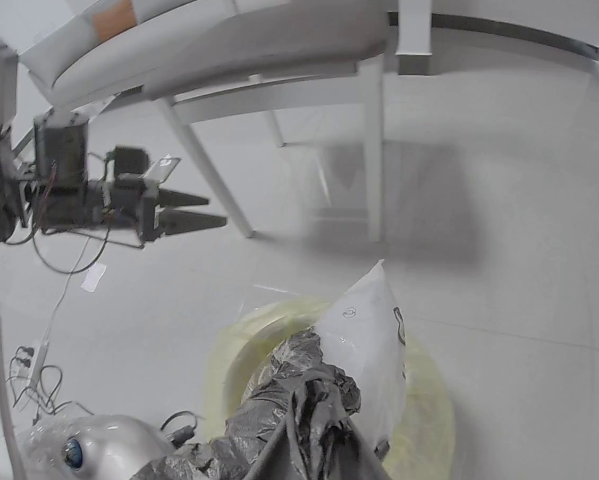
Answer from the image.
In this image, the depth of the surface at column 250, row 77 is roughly 13.6 in.
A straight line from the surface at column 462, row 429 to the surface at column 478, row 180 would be 24.2 in long.
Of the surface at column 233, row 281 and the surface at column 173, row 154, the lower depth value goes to the surface at column 233, row 281.
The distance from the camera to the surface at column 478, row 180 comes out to 26.3 in.
